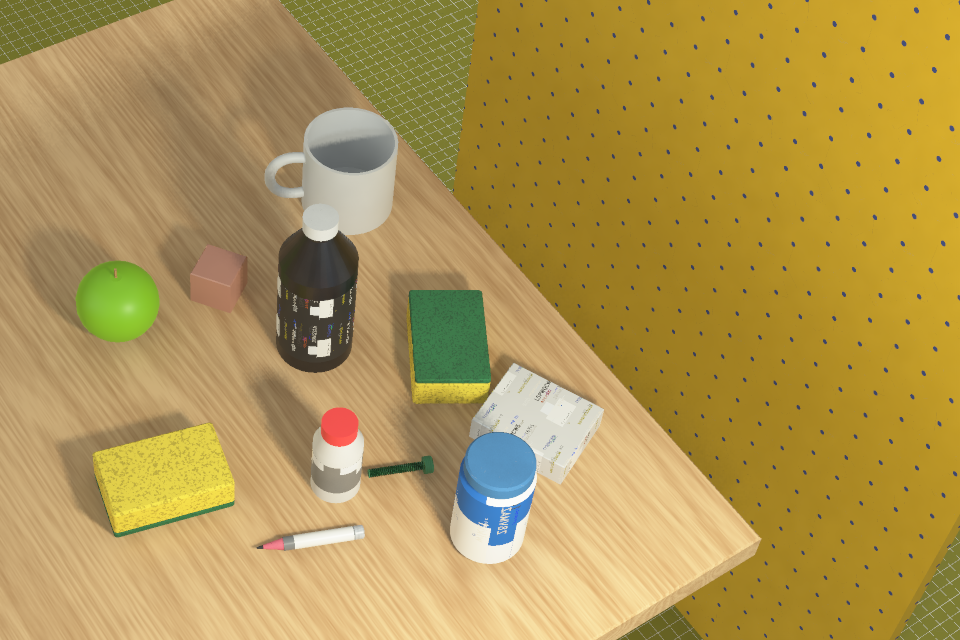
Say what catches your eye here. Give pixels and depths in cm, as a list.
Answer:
- box (540, 419): 158.6 cm
- cube (218, 278): 163.2 cm

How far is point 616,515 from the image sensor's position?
1.564 metres

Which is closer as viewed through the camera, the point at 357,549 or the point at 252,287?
the point at 357,549

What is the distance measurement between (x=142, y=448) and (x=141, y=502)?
2.08 inches

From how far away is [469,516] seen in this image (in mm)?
1472

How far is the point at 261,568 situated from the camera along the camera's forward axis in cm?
149.6

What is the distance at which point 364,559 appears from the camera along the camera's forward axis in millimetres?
1512

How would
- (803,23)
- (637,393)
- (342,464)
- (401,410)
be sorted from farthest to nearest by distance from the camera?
(637,393) → (803,23) → (401,410) → (342,464)

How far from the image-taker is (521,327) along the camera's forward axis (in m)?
1.682

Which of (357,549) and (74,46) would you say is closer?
(357,549)

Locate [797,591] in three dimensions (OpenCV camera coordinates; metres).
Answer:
(0.378, 0.323, 2.194)

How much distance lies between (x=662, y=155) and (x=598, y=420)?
21.02 inches

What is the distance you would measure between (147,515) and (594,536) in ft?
1.216

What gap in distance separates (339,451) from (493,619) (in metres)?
0.184

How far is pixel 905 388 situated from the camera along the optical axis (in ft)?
6.104

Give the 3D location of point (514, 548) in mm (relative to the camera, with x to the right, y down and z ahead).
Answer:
(28, 188, 1512)

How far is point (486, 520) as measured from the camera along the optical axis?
146.5 cm

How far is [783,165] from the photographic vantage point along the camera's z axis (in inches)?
73.86
